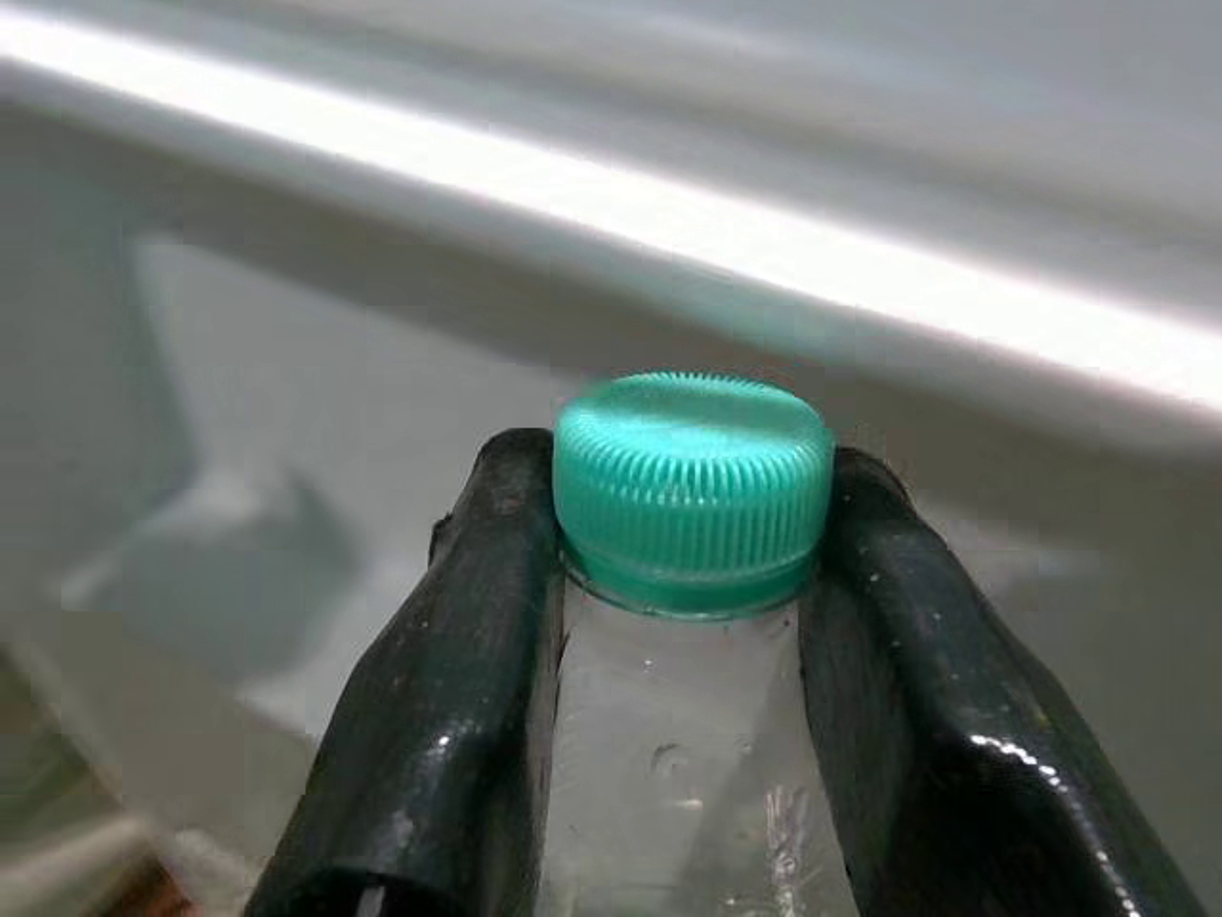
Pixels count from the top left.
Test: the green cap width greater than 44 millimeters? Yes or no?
No.
